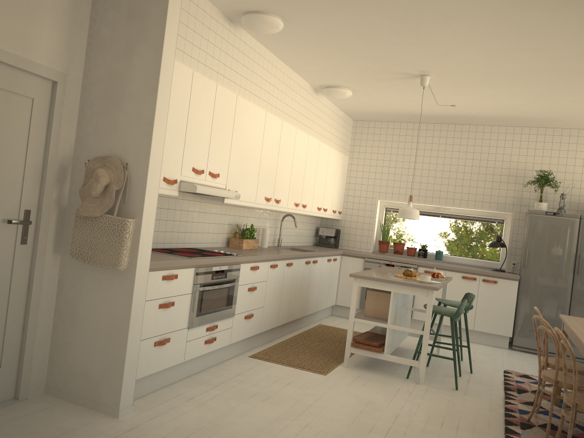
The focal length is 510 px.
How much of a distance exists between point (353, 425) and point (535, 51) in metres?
3.25

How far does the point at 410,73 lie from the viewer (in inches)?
200

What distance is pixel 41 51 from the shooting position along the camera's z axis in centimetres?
297

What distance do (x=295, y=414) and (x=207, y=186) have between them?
6.23 feet

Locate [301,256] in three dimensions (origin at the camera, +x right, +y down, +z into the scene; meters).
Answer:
(0.11, 0.46, 5.61)

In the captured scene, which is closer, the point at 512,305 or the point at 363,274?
the point at 363,274

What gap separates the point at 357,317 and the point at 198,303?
159 centimetres

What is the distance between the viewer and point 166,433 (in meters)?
2.90

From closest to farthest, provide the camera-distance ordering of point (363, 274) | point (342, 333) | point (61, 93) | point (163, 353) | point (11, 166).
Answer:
point (11, 166) < point (61, 93) < point (163, 353) < point (363, 274) < point (342, 333)

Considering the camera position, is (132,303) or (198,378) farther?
(198,378)

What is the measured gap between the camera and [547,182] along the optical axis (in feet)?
20.7

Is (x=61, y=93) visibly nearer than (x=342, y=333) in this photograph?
Yes

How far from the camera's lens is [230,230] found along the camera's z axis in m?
5.26

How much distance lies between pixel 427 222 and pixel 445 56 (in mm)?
3345

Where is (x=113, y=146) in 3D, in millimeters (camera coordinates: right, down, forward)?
(-1110, -429, 3141)

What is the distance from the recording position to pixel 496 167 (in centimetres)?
692

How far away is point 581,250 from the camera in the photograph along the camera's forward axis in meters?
6.03

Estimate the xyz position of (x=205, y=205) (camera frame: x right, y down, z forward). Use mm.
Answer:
(-819, -97, 4765)

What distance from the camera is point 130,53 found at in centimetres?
313

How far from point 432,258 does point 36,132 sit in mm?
5682

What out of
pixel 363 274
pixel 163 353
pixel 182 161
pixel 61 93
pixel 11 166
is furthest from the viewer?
pixel 363 274

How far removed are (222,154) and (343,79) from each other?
1987 mm

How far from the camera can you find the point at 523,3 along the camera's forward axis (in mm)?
3331
